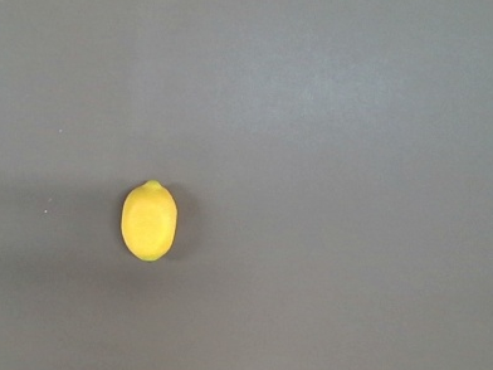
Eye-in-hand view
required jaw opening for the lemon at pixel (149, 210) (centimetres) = 6
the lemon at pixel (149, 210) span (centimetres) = 9
